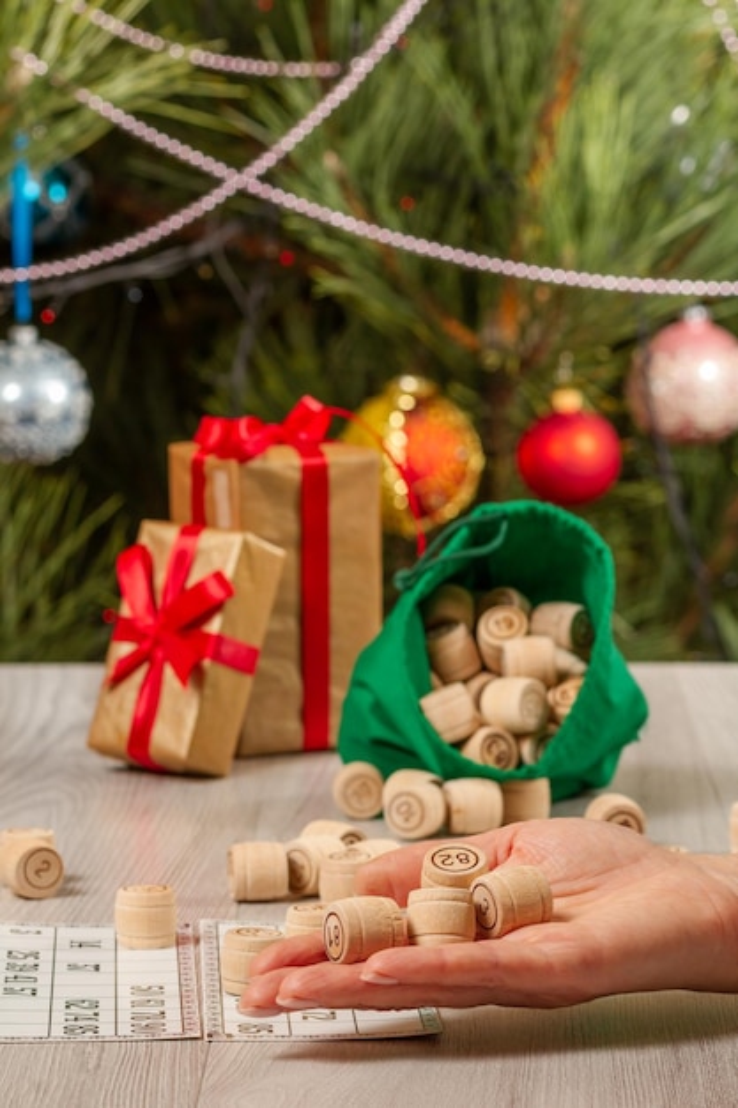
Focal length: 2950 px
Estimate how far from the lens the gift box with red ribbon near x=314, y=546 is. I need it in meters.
1.15 m
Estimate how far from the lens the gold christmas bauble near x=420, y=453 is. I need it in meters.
1.53 m
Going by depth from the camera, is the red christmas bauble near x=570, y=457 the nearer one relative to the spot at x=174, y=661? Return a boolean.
false
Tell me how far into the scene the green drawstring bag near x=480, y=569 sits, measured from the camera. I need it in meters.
1.11 m
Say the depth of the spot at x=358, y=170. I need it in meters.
1.56 m
